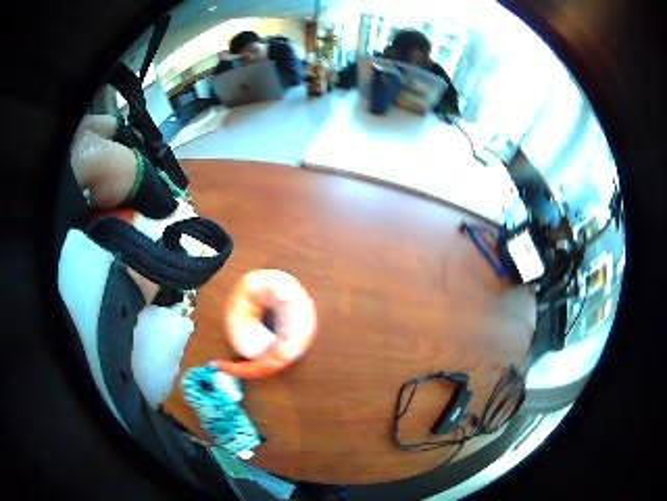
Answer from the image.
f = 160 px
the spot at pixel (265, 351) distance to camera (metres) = 0.147
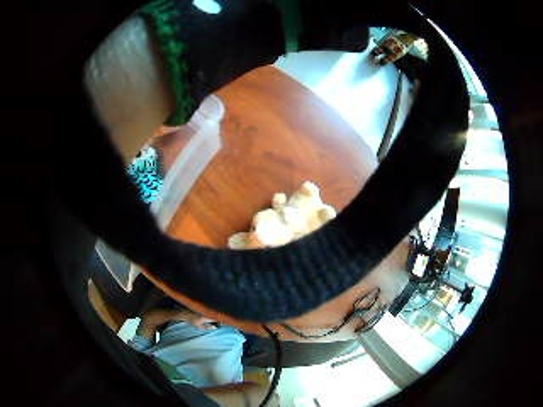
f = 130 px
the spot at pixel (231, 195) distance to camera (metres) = 0.217
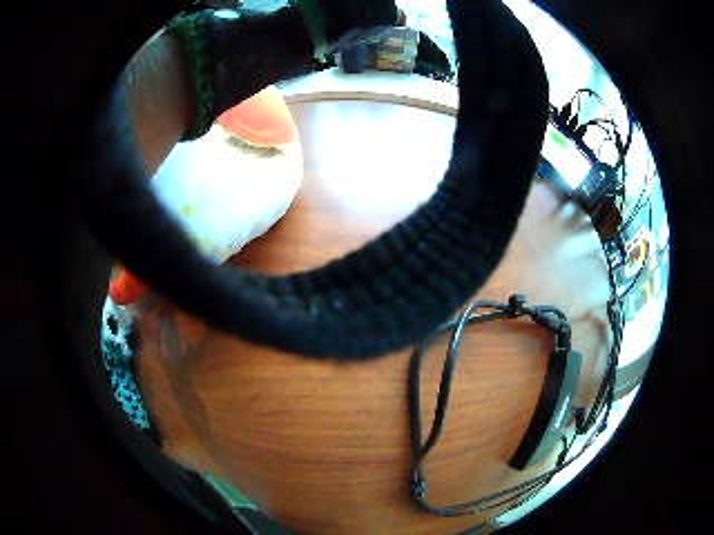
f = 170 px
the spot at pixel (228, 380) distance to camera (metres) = 0.060
